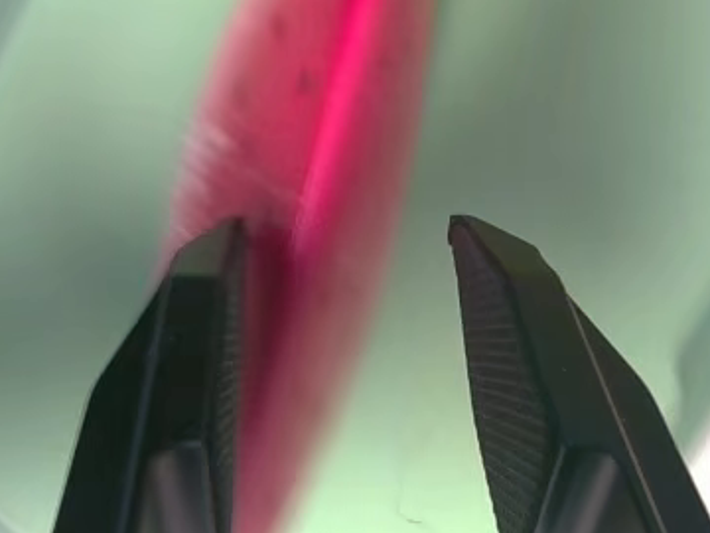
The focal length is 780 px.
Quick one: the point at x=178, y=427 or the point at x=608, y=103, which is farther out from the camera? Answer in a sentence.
As for the point at x=608, y=103 and the point at x=178, y=427, the farther away is the point at x=608, y=103.
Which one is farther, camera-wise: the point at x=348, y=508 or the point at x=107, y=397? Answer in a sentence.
Of the point at x=348, y=508 and the point at x=107, y=397, the one sitting further away is the point at x=348, y=508.
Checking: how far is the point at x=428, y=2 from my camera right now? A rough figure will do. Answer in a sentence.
In camera coordinates, the point at x=428, y=2 has a depth of 7in.
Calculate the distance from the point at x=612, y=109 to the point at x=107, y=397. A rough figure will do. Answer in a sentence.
The 3D distance between the point at x=612, y=109 and the point at x=107, y=397 comes to 6in.
